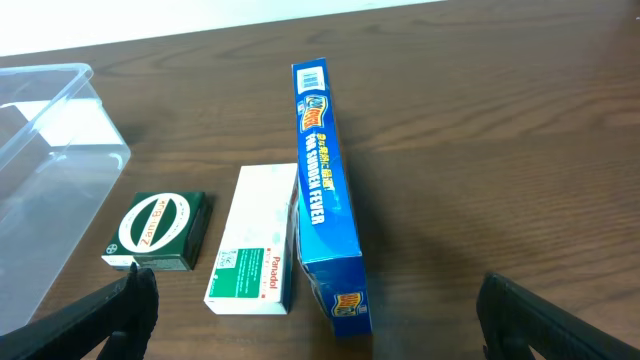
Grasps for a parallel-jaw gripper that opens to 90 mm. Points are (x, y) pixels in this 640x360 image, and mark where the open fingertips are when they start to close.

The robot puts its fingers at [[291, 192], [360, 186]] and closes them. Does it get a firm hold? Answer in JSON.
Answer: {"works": true}

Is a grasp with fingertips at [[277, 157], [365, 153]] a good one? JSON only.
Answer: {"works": true}

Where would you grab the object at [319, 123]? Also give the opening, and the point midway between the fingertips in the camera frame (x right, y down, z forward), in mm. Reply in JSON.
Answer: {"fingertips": [[286, 168], [358, 157]], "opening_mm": 46, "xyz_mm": [3, -10, 204]}

